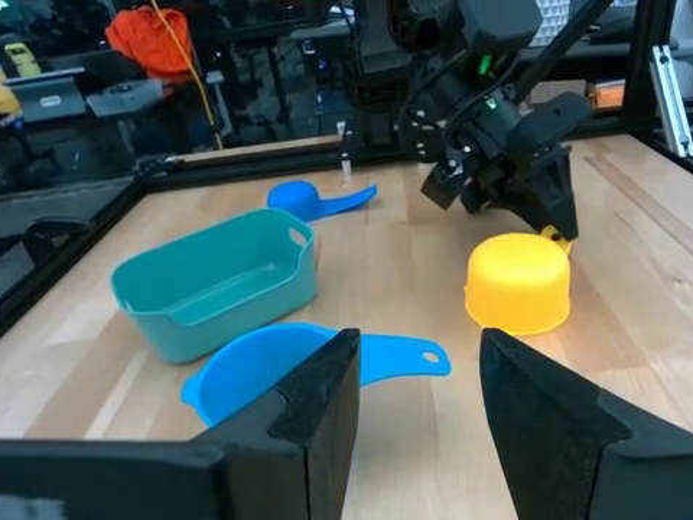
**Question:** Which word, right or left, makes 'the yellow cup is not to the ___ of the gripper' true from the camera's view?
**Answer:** left

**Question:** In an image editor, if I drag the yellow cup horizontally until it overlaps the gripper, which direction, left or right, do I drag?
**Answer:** left

